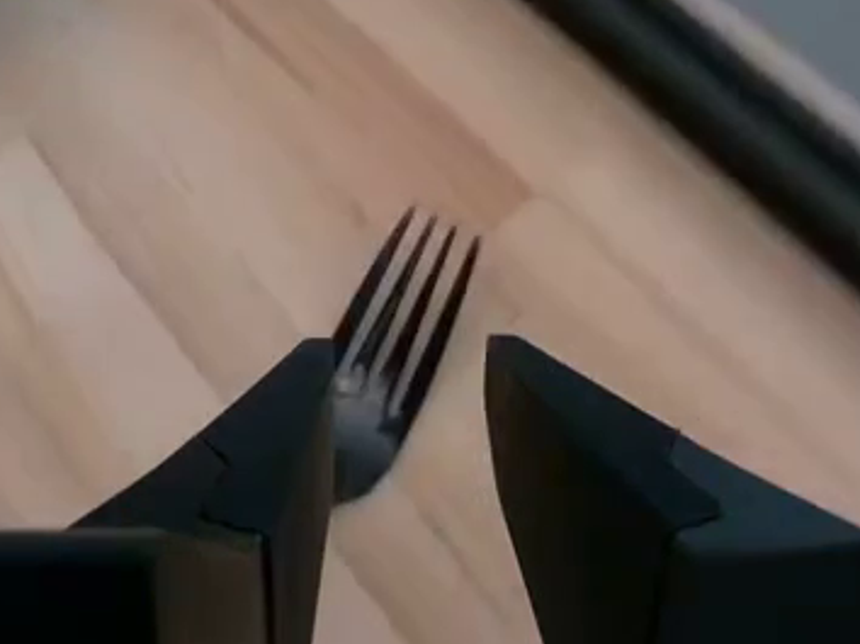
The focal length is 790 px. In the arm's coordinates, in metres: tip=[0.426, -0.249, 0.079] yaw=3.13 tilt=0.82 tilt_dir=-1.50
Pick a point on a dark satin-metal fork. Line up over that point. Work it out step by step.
Dark satin-metal fork: pixel (399, 336)
Where the gripper would land: (419, 463)
Offset right in the picture ≈ -0.003 m
Offset up in the picture ≈ 0.029 m
Picture right, in the arm's axes = (cos(yaw), sin(yaw)) = (cos(3.13), sin(3.13)) = (-1.000, 0.012)
Picture up, in the arm's axes = (-sin(yaw), cos(yaw)) = (-0.012, -1.000)
Move = offset right · picture right + offset up · picture up = -0.003 · (-1.000, 0.012) + 0.029 · (-0.012, -1.000) = (0.003, -0.029) m
Target = tip + move = (0.426, -0.249) + (0.003, -0.029) = (0.429, -0.278) m
Distance to move = √(0.003² + (-0.029)²) = 0.029 m
Lined up before the move (within 0.02 m)? 0.029 ≥ 0.02, so no
